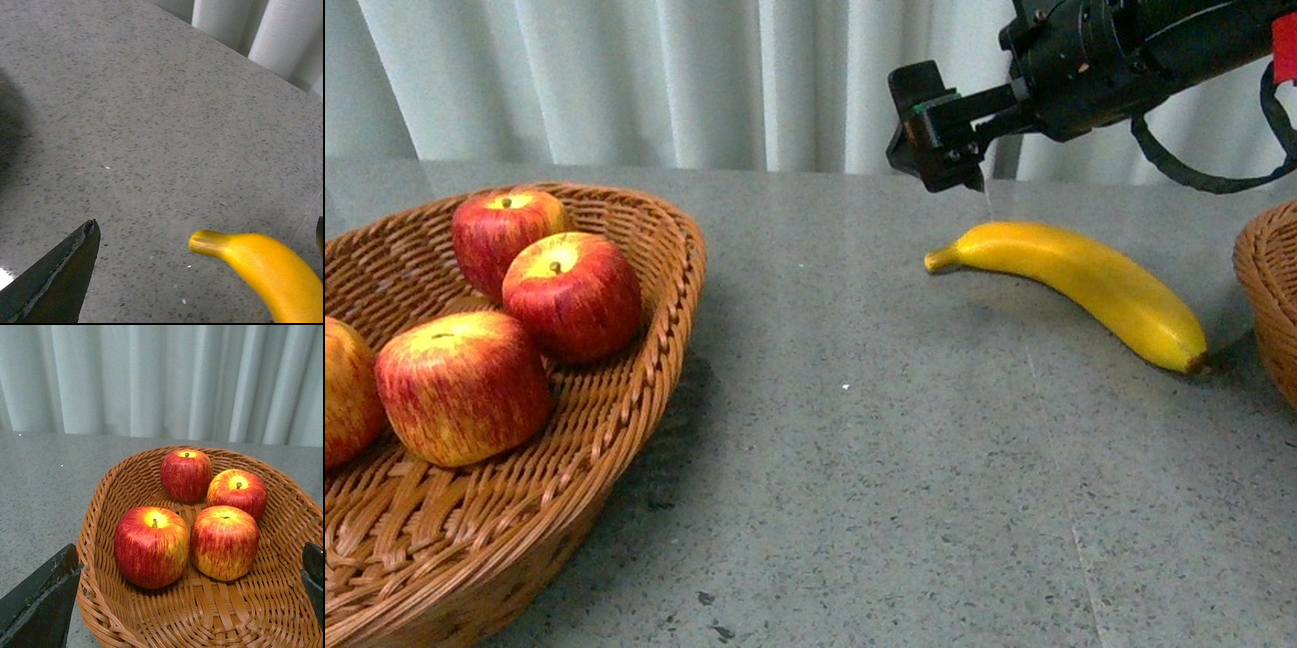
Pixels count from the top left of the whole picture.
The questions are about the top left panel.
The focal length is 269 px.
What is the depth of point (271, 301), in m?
0.17
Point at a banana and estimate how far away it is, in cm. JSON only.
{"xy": [274, 276], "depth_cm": 16.7}
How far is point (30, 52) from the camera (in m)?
0.29
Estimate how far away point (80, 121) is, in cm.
25.0
